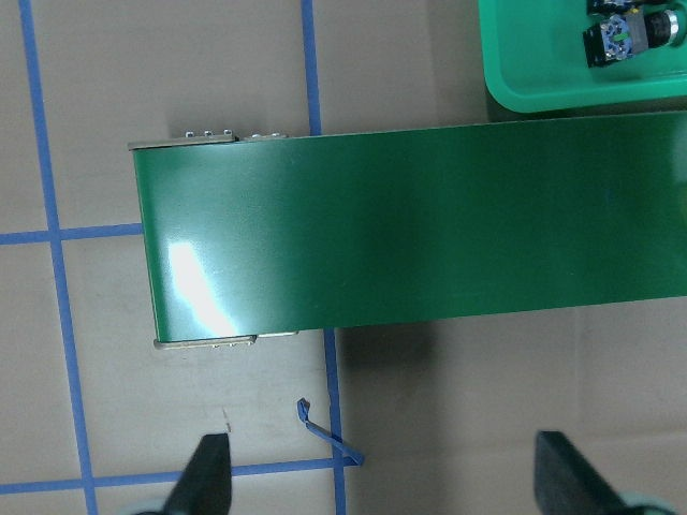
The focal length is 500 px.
### What distance separates the spot at pixel (636, 271) from the camera? Roughly is fine. Answer in a sentence.
In camera coordinates, the spot at pixel (636, 271) has a depth of 40 centimeters.

### What is the distance between the camera and the spot at pixel (350, 342)? Roughly is fine. Answer in a sentence.
The depth of the spot at pixel (350, 342) is 47 centimeters.

### Compute the depth of the spot at pixel (347, 333) in camera coordinates. Roughly is fine. Answer in a sentence.
The spot at pixel (347, 333) appears at a camera distance of 47 centimeters.

### the depth at the spot at pixel (271, 73)? Roughly is fine. Answer in a sentence.
Relative to the camera, the spot at pixel (271, 73) sits at a depth of 44 centimeters.

### distance from camera to the spot at pixel (254, 370)? Roughly is fine. Answer in a sentence.
The spot at pixel (254, 370) is at a depth of 47 centimeters.

### Quick one: depth of the spot at pixel (76, 458)? Roughly is fine. Answer in a sentence.
The distance between the lens and the spot at pixel (76, 458) is 47 centimeters.

### Along the viewing direction, how far away is the spot at pixel (433, 487)? Roughly is fine. Answer in a sentence.
The estimated depth of the spot at pixel (433, 487) from the camera is 49 centimeters.

